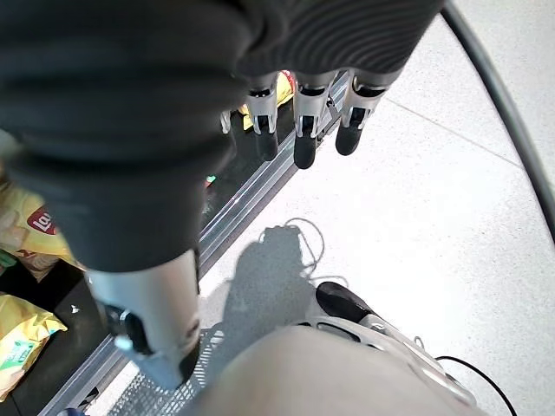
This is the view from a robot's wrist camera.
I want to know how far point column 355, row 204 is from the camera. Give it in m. 0.599 metres
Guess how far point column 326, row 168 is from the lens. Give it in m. 0.617 metres
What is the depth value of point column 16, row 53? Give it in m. 0.037 metres
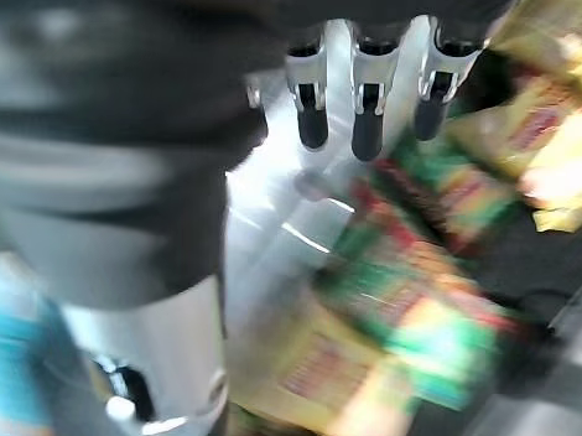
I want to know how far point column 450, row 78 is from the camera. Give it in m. 0.150 metres
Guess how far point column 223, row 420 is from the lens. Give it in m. 0.091 metres
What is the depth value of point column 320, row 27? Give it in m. 0.121 metres
